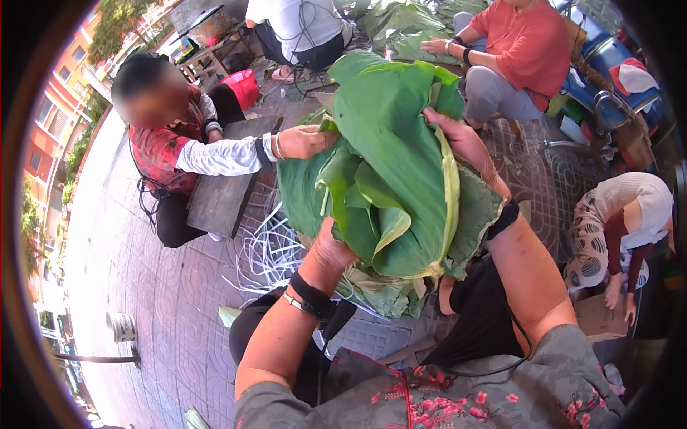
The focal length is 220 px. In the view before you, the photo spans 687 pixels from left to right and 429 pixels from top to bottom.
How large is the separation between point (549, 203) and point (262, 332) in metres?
1.25

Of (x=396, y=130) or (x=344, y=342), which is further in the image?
(x=344, y=342)

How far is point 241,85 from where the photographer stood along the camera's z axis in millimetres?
1079

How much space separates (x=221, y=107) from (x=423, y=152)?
882 mm

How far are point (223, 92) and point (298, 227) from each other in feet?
2.49

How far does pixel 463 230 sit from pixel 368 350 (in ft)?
2.39

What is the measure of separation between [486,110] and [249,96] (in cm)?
136.2

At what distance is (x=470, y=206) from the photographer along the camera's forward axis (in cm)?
20.2

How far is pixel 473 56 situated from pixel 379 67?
621mm

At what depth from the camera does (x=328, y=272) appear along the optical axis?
30.4 cm

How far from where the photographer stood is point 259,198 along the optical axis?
979 mm

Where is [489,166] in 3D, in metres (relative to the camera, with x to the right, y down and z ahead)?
(0.164, -0.060, 0.227)

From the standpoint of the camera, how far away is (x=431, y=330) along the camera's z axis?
71.6 cm

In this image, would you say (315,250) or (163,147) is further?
(163,147)

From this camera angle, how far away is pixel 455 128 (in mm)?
222

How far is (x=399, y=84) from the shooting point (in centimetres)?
21.3

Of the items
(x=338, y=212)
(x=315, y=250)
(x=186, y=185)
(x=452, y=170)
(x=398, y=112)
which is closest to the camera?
(x=452, y=170)

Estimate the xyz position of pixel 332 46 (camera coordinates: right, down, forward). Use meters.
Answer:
(-0.120, -0.901, 0.903)

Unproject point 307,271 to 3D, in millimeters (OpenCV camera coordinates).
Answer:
(-67, 77, 299)

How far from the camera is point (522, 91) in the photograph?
1.762ft

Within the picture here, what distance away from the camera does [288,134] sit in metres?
0.42

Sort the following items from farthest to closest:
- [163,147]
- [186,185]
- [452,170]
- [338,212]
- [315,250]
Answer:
[186,185] > [163,147] > [315,250] > [338,212] > [452,170]

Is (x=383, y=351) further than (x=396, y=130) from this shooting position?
Yes
